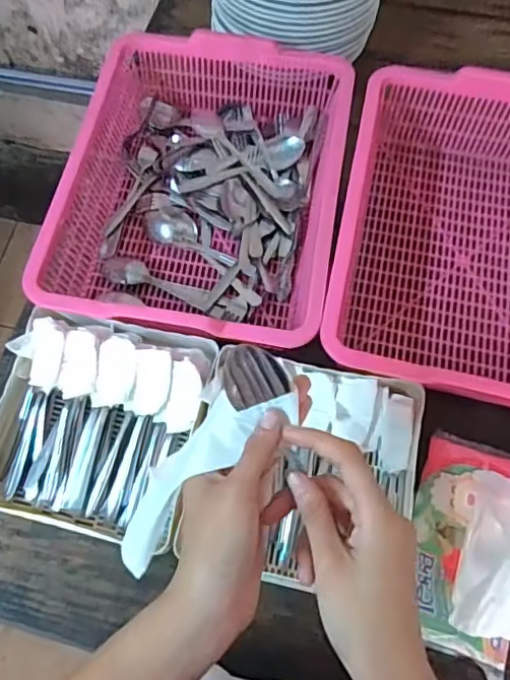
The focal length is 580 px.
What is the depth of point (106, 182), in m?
0.650
